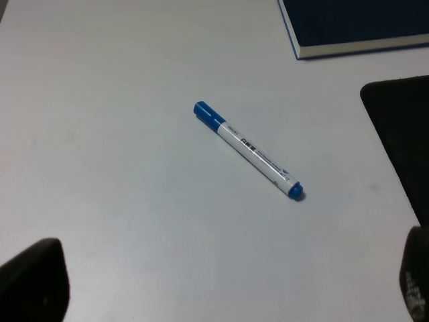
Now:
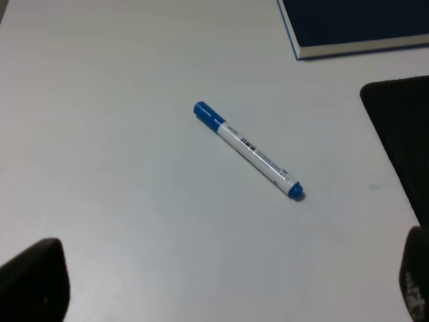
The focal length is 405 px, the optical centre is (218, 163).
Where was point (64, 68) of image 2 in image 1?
[63, 68]
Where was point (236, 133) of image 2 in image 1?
[236, 133]
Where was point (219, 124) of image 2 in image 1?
[219, 124]
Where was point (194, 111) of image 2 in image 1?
[194, 111]
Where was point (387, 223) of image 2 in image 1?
[387, 224]
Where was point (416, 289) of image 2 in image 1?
on the gripper
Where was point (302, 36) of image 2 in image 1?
[302, 36]
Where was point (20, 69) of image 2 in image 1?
[19, 68]
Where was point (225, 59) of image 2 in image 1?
[225, 59]
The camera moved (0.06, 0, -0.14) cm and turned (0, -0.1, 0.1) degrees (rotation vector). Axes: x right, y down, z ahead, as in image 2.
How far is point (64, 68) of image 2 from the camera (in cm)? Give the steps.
Match in image 1: (63, 68)
Lens distortion: small
With the camera's turn undone = (63, 68) rotated by (0, 0.1, -0.1) degrees = (64, 68)
Shift in x = 64 - 64 = 0 px, too small to triangulate
Depth ≈ 45.1 cm
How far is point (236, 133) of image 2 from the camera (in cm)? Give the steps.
Match in image 1: (236, 133)
Lens distortion: small
With the camera's turn undone = (236, 133) rotated by (0, 0.1, -0.1) degrees = (237, 133)
Shift in x = 237 - 236 = 1 px, too small to triangulate
Depth ≈ 39.5 cm
